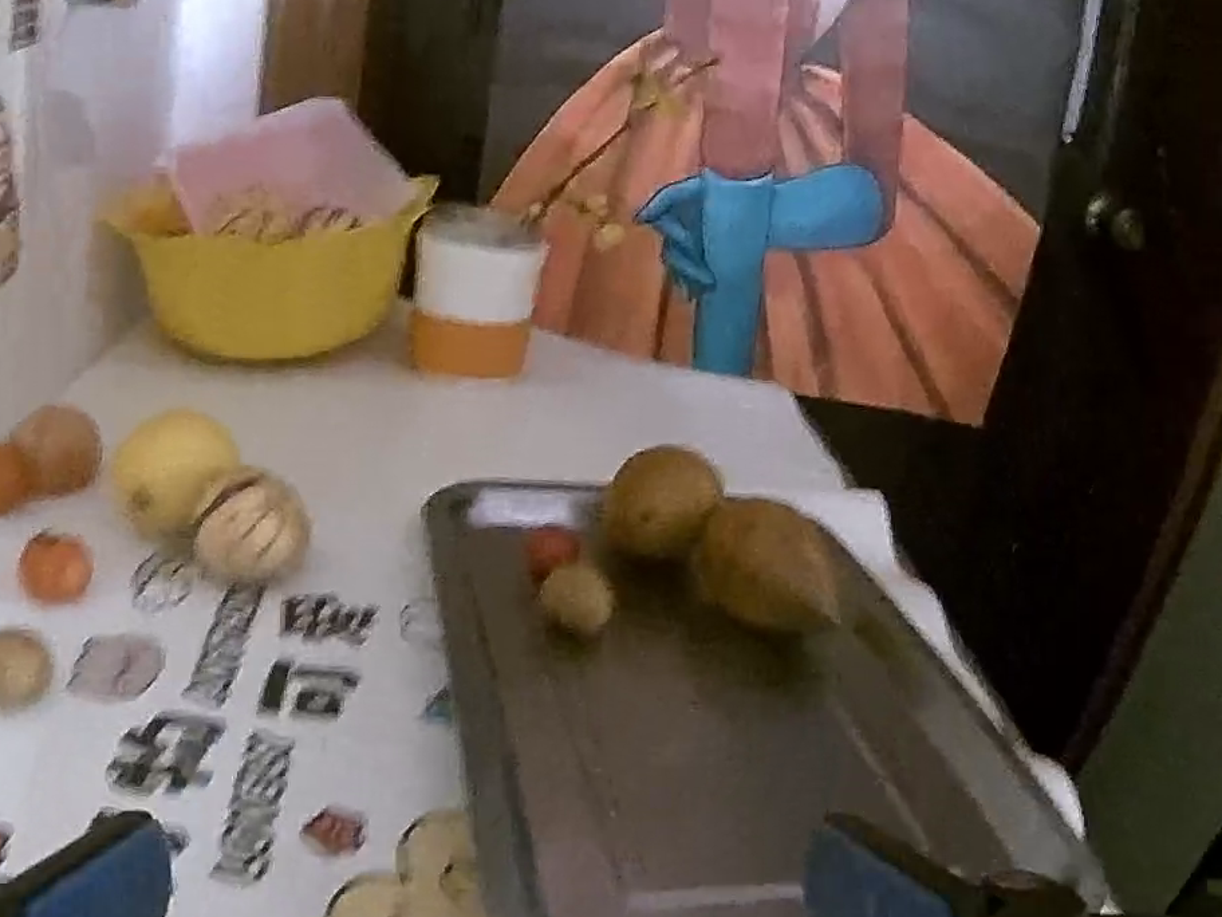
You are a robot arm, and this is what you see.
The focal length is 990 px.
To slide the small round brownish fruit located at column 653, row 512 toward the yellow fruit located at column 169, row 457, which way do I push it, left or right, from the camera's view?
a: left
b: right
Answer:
a
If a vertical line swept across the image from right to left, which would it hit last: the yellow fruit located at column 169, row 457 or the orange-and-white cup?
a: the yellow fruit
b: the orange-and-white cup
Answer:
a
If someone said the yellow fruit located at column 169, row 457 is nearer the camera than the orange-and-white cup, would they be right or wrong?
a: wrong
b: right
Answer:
b
